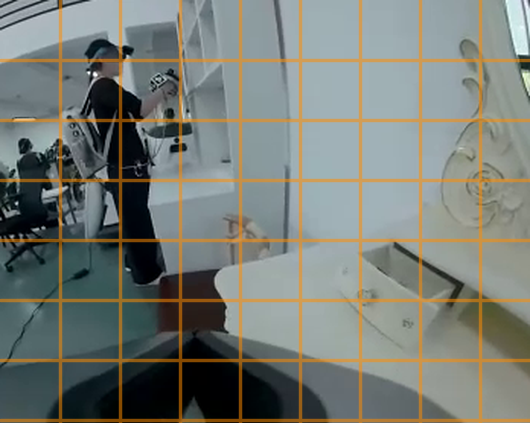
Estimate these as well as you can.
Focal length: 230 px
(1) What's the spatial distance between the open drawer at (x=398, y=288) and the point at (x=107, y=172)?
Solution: 1.48 metres
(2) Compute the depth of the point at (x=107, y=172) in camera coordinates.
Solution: 1.19 metres
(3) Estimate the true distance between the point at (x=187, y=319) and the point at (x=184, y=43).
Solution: 1.71 metres
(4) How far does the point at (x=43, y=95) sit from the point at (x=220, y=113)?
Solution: 4.51 metres
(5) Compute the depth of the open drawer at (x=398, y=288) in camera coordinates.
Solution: 0.32 metres
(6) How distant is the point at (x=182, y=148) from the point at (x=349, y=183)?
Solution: 1.94 metres
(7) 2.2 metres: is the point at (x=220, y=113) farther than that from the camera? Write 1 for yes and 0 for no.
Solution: 0
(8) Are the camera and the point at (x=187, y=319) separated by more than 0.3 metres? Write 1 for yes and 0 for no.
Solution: 1
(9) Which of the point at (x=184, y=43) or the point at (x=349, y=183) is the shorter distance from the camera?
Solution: The point at (x=349, y=183)
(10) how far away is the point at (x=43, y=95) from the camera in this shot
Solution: 2.98 metres
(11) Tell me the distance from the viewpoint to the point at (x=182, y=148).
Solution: 2.25 metres
